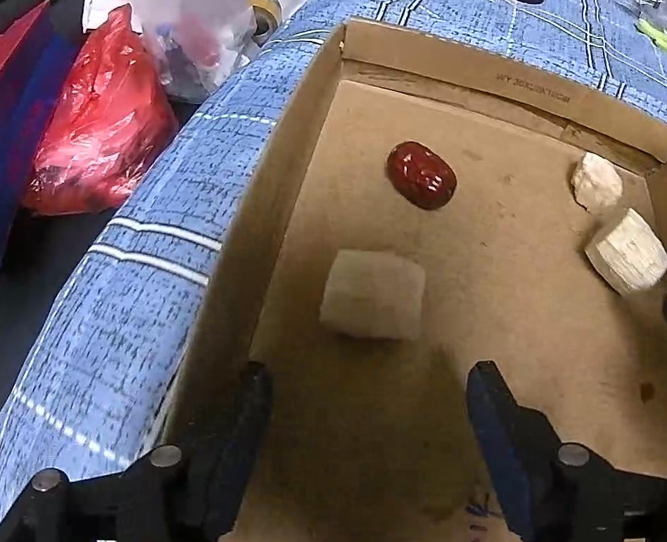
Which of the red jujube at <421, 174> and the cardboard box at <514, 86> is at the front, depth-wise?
Looks like the red jujube.
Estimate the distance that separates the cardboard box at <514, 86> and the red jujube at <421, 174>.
83mm or so.
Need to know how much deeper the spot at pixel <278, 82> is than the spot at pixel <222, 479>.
Just about 132mm.
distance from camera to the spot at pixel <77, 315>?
Maybe 149mm.
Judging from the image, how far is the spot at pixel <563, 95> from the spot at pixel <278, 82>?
~149mm
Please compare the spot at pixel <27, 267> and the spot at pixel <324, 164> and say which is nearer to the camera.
The spot at pixel <324, 164> is nearer the lens.
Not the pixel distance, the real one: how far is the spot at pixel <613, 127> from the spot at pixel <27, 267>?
It comes to 656mm.
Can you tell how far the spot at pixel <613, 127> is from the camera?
It's roughly 188mm from the lens.
